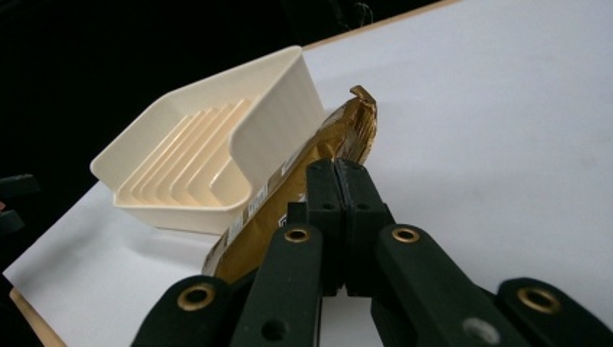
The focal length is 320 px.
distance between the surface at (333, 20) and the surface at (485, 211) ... 65.9 in.
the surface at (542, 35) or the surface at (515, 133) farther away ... The surface at (542, 35).
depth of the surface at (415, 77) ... 12.2 in.
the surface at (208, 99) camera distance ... 13.9 in.
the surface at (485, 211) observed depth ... 7.1 in.
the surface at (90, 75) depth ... 44.3 in.
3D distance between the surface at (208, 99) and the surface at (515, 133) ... 11.5 in.
